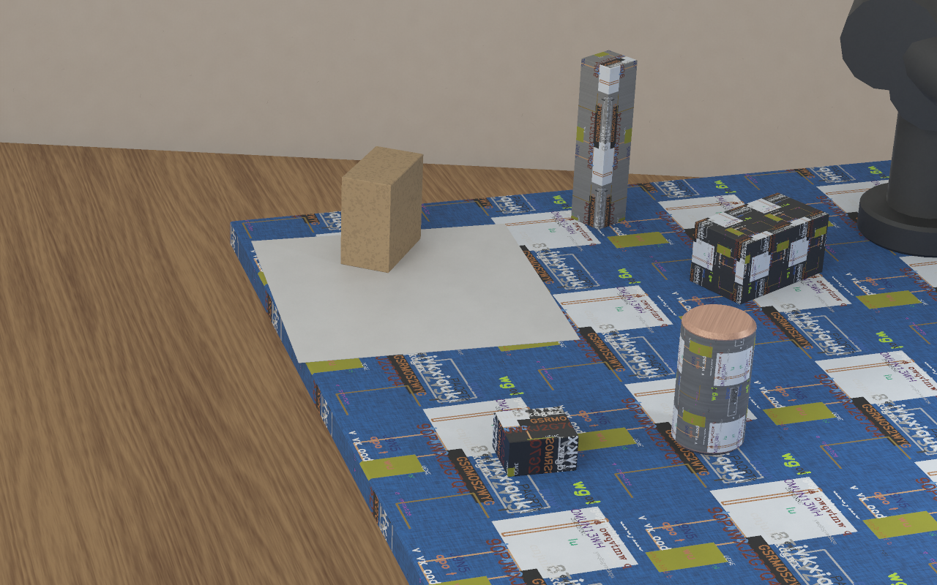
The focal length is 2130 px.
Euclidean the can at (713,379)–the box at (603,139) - 50 centimetres
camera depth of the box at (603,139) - 229 centimetres
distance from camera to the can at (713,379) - 186 centimetres
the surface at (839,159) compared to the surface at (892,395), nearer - the surface at (892,395)
